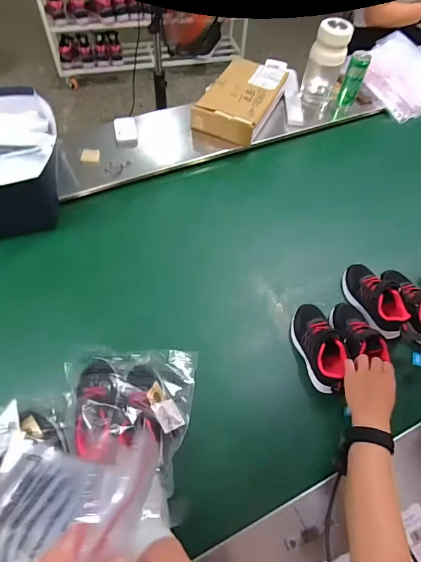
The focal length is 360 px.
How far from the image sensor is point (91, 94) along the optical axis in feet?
7.091

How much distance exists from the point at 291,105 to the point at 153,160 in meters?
0.466

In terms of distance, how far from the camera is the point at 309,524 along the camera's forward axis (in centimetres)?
53.7

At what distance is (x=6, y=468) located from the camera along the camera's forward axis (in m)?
0.516

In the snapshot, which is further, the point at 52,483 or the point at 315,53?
the point at 315,53

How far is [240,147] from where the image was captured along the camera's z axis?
0.988m

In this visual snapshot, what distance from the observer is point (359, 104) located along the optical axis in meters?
1.111

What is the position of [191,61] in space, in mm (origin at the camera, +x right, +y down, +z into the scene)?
(-120, -1365, 2246)

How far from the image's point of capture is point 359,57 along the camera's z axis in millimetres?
1005

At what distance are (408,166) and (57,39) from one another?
1941 millimetres

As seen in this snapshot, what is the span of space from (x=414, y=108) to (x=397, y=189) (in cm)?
34.1

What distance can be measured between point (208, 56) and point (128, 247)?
184.5 centimetres

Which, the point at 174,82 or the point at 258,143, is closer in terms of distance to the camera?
the point at 258,143

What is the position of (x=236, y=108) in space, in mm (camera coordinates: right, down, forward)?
(70, -457, 959)

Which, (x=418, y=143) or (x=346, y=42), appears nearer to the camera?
(x=346, y=42)

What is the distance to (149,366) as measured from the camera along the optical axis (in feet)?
2.164

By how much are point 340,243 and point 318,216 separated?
10.7 centimetres

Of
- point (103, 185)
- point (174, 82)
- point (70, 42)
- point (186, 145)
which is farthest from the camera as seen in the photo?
point (174, 82)

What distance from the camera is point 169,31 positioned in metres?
1.599

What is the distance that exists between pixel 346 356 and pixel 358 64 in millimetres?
840

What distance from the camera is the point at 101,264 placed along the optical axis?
100.2 centimetres

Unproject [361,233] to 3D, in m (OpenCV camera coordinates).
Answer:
(0.424, -0.132, 1.015)

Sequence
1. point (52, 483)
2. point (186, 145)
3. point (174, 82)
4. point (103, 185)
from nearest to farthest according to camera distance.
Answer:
1. point (52, 483)
2. point (103, 185)
3. point (186, 145)
4. point (174, 82)
